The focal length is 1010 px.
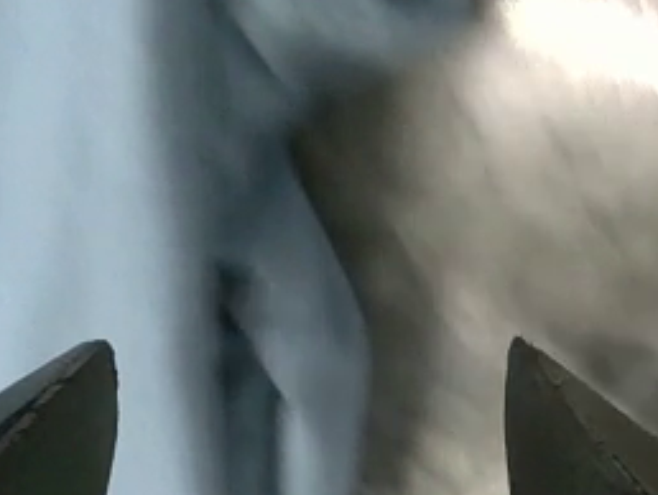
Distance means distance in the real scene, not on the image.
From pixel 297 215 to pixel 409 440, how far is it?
50 mm

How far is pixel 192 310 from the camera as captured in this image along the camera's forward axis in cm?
16.0

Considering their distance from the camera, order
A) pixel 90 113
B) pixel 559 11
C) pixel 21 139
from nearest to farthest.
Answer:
pixel 559 11 → pixel 90 113 → pixel 21 139

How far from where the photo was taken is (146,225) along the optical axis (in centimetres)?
15.6

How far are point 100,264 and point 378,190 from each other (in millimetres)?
49

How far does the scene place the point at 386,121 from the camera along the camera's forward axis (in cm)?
16.2

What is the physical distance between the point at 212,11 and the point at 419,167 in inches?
1.63

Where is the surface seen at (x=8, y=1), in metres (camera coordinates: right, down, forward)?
(-0.053, -0.041, 0.167)

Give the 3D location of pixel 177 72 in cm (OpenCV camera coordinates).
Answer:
(-2.2, -2.5, 14.4)

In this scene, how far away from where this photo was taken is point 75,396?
12.7 centimetres

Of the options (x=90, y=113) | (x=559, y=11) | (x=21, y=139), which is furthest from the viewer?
(x=21, y=139)

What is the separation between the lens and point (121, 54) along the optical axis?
14.6cm

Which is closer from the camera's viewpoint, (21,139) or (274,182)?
(274,182)

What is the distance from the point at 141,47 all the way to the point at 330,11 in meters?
0.027

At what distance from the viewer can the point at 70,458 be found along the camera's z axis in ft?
0.408

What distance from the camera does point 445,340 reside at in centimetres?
16.9

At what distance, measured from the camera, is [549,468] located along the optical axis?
11.3cm

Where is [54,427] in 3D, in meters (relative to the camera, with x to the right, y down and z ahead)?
(-0.032, 0.021, 0.118)

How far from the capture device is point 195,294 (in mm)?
159

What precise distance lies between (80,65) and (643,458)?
103 millimetres

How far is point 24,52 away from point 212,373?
0.205 feet

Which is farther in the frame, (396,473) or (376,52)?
(396,473)

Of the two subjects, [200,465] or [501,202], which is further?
[200,465]
